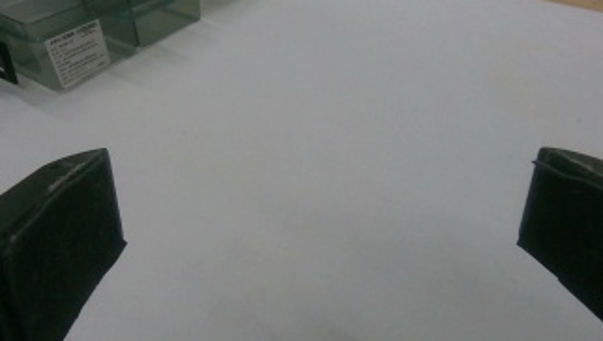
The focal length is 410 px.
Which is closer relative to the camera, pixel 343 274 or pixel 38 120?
pixel 343 274

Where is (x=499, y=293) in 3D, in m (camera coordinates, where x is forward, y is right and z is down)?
(0.152, 0.073, 0.046)

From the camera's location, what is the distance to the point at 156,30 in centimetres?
27.3

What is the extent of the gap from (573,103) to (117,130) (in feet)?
0.856

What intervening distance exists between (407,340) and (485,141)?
123 mm

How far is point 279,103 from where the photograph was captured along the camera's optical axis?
0.234m

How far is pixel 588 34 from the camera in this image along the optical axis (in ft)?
1.021

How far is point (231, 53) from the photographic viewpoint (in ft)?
0.901

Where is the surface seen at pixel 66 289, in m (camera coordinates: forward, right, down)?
(0.066, -0.039, 0.020)

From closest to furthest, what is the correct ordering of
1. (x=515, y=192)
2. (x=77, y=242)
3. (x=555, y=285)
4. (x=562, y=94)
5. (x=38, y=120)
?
(x=77, y=242) < (x=555, y=285) < (x=515, y=192) < (x=38, y=120) < (x=562, y=94)

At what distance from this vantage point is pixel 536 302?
15.0 centimetres

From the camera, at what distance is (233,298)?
0.481ft

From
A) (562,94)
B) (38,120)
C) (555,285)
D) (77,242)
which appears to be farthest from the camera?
(562,94)

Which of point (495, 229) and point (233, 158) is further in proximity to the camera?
point (233, 158)

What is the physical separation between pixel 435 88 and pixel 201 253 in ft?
0.567

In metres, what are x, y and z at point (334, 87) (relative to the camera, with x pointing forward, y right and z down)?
(0.249, 0.020, -0.051)

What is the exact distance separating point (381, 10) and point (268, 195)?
221 mm

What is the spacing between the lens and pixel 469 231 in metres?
0.173

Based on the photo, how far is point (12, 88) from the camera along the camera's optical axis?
23.3 cm

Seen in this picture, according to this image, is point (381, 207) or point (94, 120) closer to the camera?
point (381, 207)

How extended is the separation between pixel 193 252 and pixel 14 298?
0.352 feet

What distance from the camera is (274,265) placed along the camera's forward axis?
0.157m
